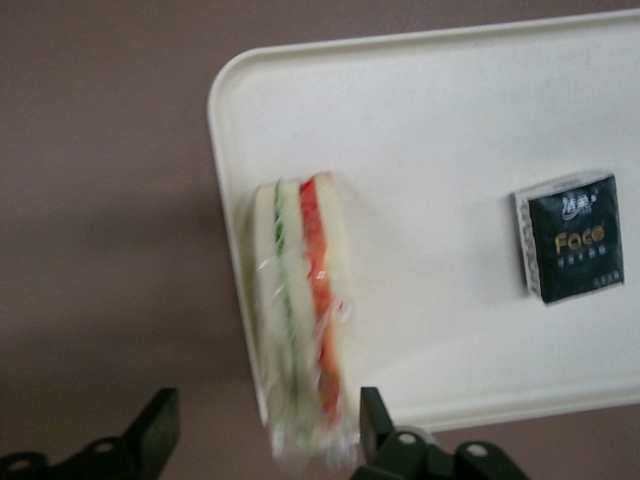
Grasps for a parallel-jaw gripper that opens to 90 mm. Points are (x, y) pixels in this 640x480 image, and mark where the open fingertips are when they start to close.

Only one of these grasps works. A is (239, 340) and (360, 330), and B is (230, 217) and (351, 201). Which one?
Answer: A

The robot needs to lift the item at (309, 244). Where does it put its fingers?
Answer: [[239, 313], [358, 305]]

